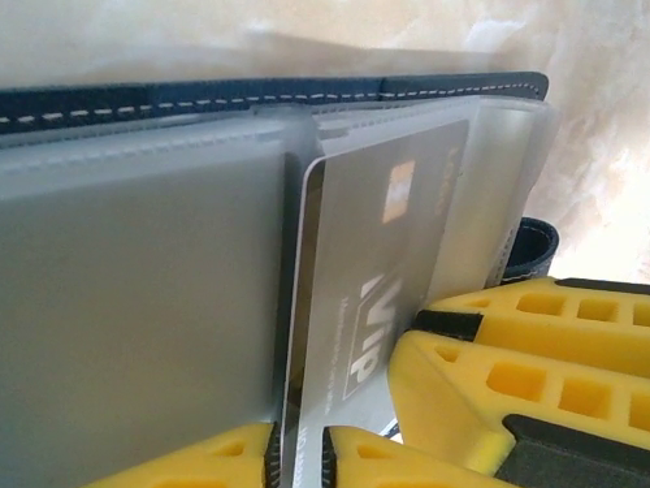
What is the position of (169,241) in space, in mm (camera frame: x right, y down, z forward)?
(-21, 0, 69)

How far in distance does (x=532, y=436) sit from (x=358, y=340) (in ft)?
0.122

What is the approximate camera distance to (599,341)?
0.362ft

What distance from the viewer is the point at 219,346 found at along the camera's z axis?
0.084 metres

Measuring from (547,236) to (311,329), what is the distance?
0.084 metres

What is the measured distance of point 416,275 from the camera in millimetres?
115

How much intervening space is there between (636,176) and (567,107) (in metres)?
0.085

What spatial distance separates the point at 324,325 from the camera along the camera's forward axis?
0.095 m

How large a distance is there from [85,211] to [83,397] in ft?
0.092

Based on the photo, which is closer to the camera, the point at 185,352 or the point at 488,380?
the point at 185,352

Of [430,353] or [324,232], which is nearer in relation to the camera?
[324,232]

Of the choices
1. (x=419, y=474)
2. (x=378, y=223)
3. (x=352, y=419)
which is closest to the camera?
(x=419, y=474)

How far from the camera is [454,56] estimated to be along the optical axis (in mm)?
112

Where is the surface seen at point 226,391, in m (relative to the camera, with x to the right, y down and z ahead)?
(-0.018, 0.026, 0.090)

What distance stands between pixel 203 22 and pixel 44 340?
0.159ft

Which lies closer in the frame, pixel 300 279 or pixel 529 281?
pixel 300 279

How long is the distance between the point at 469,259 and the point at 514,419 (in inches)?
1.84

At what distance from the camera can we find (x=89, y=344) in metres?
0.067

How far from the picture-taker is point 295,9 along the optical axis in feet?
0.270

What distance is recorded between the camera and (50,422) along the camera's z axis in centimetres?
6.7

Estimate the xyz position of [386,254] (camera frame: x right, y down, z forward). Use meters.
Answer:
(0.012, 0.002, 0.101)

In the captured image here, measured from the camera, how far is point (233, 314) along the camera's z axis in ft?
0.271

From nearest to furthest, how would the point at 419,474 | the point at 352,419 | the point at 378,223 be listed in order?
the point at 419,474, the point at 378,223, the point at 352,419
